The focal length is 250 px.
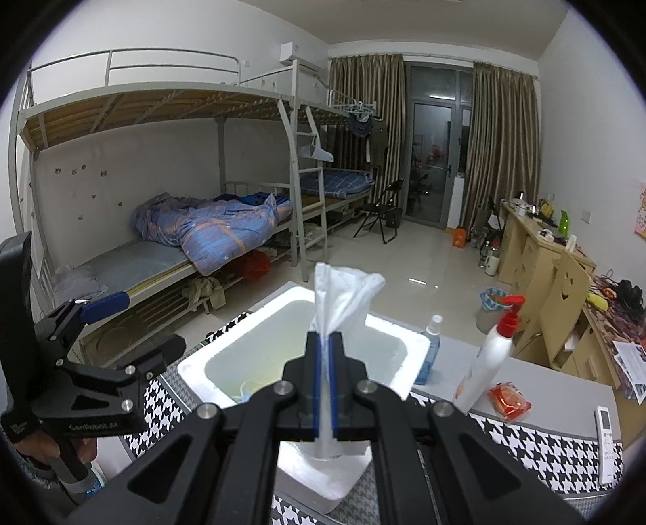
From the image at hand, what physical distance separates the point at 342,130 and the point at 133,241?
337.6 cm

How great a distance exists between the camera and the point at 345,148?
3.60m

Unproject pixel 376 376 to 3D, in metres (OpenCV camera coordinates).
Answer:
(0.061, 0.117, 0.266)

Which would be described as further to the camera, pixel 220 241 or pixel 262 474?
pixel 220 241

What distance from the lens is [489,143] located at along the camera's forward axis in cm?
249.2

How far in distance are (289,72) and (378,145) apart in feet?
5.45

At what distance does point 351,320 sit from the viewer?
0.13 m

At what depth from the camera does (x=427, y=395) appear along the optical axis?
33.6 cm

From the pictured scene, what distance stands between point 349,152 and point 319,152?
204.3 centimetres

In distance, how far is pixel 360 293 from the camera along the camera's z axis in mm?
134

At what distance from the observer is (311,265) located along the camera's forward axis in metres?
2.31

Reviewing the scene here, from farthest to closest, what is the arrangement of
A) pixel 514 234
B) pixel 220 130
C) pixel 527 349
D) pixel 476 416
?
pixel 220 130 > pixel 514 234 > pixel 527 349 > pixel 476 416

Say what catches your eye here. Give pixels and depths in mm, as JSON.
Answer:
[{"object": "tissue", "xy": [343, 299], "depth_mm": 129}]

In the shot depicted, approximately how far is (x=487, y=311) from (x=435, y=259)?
1.20m

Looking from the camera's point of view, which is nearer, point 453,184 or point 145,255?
point 145,255

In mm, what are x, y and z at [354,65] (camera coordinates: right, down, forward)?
(494, -3352, 2872)

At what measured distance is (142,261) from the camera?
1.28m

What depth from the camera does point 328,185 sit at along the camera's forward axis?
3.14m
